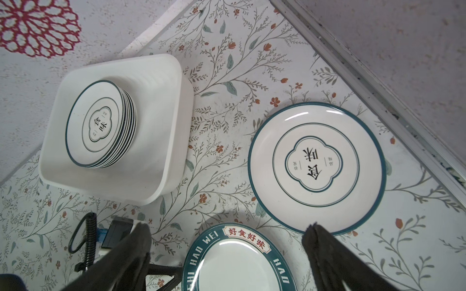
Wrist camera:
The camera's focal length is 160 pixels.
Input: What's the distance to the teal-rimmed plate seen at (233, 259) from the camera position?
Output: 26.6 cm
Input: Tell me how much farther the gripper must advance to line up with the top plate seen at (316, 164).
Output: 14.8 cm
Input: Given the wrist camera frame, should the end effector be moved up or down to point directly at the teal-rimmed plate seen at (233, 259)?
Output: down
Input: On which side, left or right, of the fingers is the top plate seen at (316, 164)?
Output: right
